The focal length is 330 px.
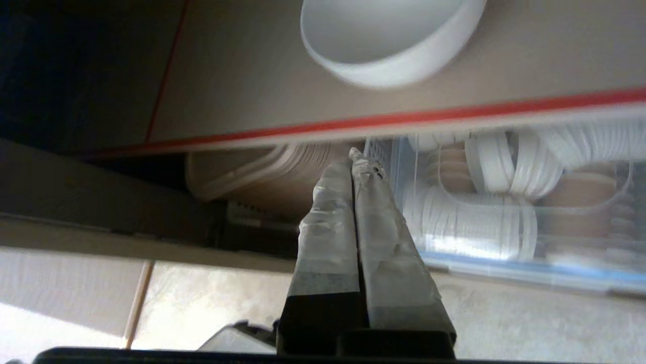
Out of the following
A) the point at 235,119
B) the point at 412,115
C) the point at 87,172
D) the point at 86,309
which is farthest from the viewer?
the point at 86,309

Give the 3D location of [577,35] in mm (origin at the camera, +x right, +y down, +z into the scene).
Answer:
(145, -85, 183)

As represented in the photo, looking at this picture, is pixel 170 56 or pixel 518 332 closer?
pixel 170 56

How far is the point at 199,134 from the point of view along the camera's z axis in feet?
1.14

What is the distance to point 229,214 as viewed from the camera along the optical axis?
1.977ft

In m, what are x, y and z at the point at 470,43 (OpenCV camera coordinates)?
(0.098, -0.094, 0.215)

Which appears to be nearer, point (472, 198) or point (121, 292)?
point (472, 198)

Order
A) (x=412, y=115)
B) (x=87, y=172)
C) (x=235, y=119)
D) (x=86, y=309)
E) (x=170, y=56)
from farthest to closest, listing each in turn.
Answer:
(x=86, y=309) > (x=87, y=172) > (x=170, y=56) > (x=235, y=119) > (x=412, y=115)

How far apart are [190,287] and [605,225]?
1019 millimetres

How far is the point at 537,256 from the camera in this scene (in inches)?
12.92

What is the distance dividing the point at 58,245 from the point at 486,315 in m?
0.64

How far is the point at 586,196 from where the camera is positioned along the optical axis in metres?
0.36

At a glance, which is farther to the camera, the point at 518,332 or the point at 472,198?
the point at 518,332

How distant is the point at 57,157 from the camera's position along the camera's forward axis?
51.2 cm

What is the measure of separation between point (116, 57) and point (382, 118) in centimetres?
49.3

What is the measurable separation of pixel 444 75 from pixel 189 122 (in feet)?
0.90

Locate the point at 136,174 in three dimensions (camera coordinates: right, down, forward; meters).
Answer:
(-0.362, -0.017, 0.619)

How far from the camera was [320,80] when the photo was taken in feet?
0.91

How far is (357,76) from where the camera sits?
0.19 metres

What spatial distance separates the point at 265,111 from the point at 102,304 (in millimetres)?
1044

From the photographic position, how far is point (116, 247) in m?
0.22

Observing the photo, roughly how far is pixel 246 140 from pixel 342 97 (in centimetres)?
10.7

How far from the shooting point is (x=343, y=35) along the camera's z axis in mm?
222
